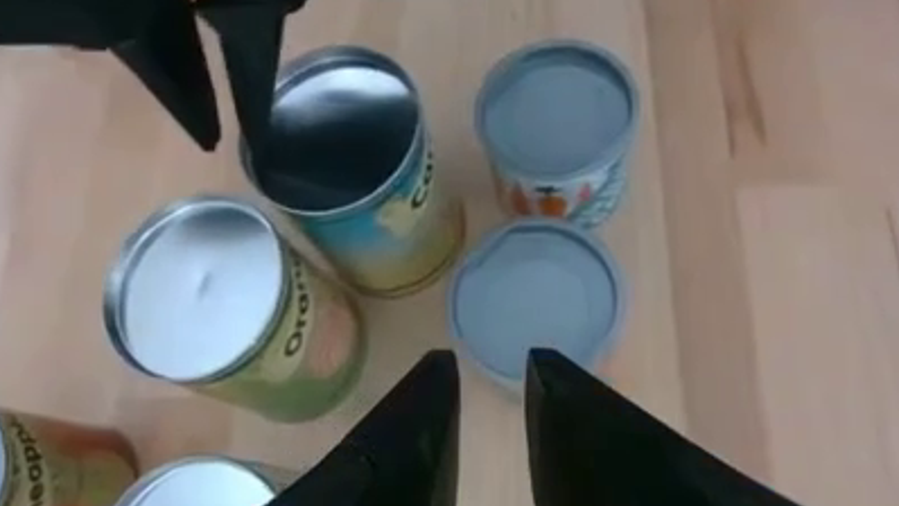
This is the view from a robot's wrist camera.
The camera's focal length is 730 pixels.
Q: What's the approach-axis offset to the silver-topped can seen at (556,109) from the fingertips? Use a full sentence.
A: Moving straight along its axis, the tool tip reaches the level of the silver-topped can seen at (556,109) after 20.1 centimeters.
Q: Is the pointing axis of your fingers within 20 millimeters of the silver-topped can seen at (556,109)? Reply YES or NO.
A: NO
